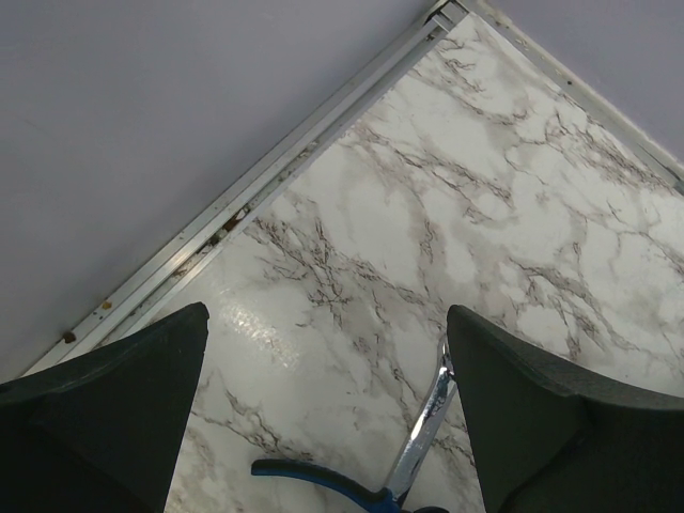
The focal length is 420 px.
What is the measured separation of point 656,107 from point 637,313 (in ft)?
0.783

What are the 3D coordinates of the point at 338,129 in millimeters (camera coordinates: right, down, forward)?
(-7, -129, 410)

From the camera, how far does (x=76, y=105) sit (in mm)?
193

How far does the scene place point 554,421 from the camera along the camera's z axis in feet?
0.241

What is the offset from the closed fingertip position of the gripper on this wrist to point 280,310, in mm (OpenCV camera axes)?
(-47, 21, 195)

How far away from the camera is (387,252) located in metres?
0.378

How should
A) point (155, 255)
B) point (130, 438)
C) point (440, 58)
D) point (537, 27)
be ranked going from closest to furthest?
point (130, 438) < point (155, 255) < point (440, 58) < point (537, 27)

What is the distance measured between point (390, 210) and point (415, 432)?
0.194m

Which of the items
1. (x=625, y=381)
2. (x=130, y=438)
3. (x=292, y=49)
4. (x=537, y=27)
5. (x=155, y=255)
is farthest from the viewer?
(x=537, y=27)

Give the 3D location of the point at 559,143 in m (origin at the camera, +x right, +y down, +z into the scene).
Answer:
(0.235, -0.130, 0.457)

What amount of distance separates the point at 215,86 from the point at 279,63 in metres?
0.068

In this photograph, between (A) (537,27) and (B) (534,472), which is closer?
(B) (534,472)

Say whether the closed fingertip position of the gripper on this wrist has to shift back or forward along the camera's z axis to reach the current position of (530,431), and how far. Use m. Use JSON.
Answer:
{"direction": "back", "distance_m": 0.066}

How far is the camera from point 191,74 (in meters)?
0.244

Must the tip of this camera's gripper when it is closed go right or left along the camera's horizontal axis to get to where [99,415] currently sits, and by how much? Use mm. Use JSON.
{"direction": "left", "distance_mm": 43}

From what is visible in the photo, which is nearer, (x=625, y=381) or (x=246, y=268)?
(x=246, y=268)

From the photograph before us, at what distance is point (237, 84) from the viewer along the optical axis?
29.1 centimetres

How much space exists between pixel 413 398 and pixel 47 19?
32.8cm

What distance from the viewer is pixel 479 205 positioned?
41.3 cm

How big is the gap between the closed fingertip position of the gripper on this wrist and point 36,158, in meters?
0.160

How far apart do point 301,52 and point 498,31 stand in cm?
28.9

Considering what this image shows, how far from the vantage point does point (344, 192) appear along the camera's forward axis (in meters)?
0.384

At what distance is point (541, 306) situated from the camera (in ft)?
1.310

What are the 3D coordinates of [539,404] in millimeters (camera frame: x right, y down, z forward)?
(37, 27, 79)

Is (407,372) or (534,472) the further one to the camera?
(407,372)

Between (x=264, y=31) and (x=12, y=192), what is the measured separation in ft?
0.579

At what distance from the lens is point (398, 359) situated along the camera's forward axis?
35.5 centimetres
